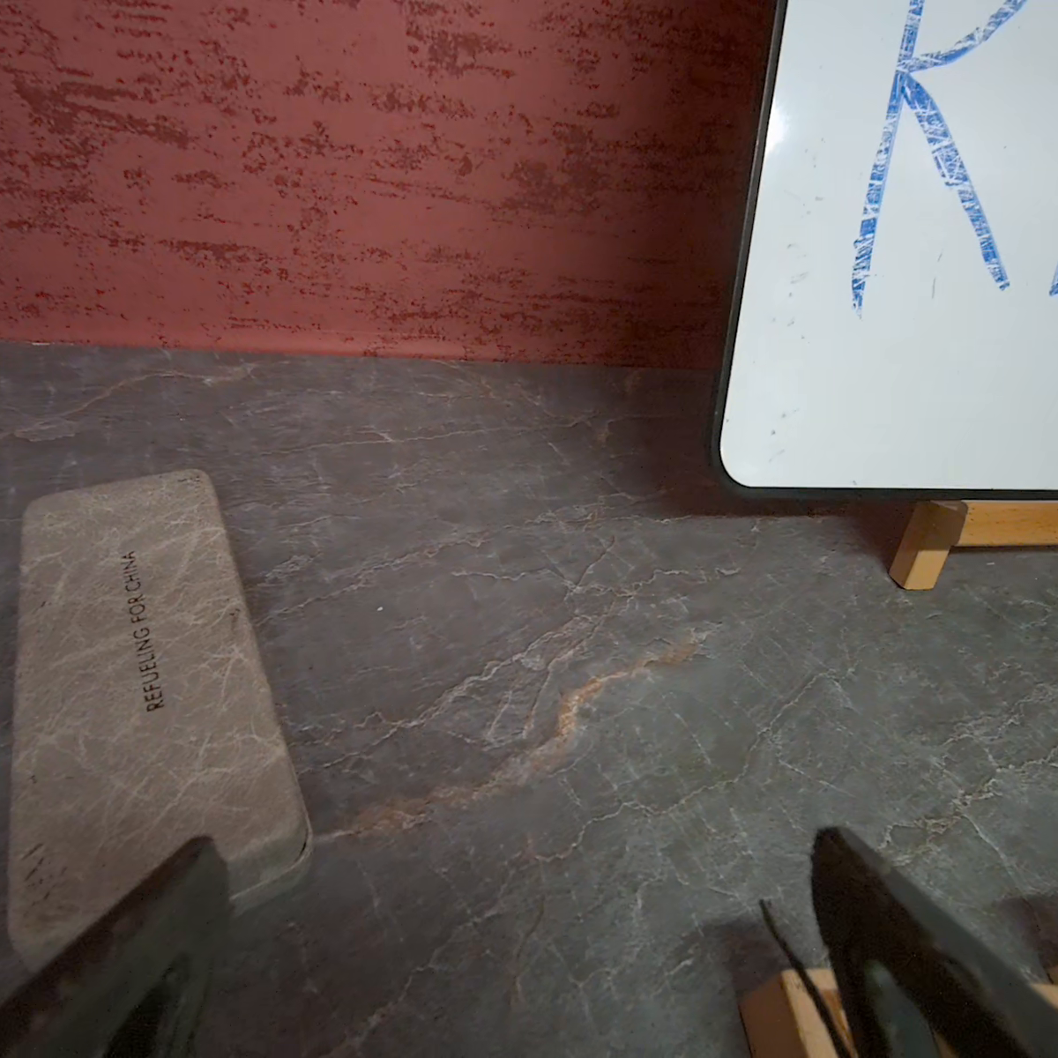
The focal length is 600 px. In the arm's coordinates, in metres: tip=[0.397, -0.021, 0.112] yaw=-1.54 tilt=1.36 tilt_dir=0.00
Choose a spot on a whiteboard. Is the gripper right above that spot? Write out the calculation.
Whiteboard: at (1056, 284)
Going straight down, the gripper lands at: (465, 1038)
Offset right in the picture ≈ 0.247 m
Offset up in the picture ≈ 0.235 m
Picture right, in the arm's axes = (cos(yaw), sin(yaw)) = (cos(-1.54), sin(-1.54)) = (0.031, -1.000)
Picture up, in the arm's axes = (-sin(yaw), cos(yaw)) = (1.000, 0.031)
Move = offset right × picture right + offset up × picture up = 0.247 × (0.031, -1.000) + 0.235 × (1.000, 0.031) = (0.243, -0.240) m
Target = tip + move = (0.397, -0.021) + (0.243, -0.240) = (0.640, -0.261) m
Length of the move = √(0.243² + (-0.240)²) = 0.342 m
Lined up (within 0.02 m)? 0.342 ≥ 0.02, so no
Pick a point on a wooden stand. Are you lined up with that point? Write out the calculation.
Wooden stand: at (979, 523)
Going straight down, the gripper lands at: (465, 1038)
Offset right in the picture ≈ 0.225 m
Offset up in the picture ≈ 0.173 m
Picture right, in the arm's axes = (cos(yaw), sin(yaw)) = (cos(-1.54), sin(-1.54)) = (0.031, -1.000)
Picture up, in the arm's axes = (-sin(yaw), cos(yaw)) = (1.000, 0.031)
Move = offset right × picture right + offset up × picture up = 0.225 × (0.031, -1.000) + 0.173 × (1.000, 0.031) = (0.180, -0.220) m
Target = tip + move = (0.397, -0.021) + (0.180, -0.220) = (0.577, -0.241) m
Length of the move = √(0.180² + (-0.220)²) = 0.284 m
Lined up (within 0.02 m)? 0.284 ≥ 0.02, so no
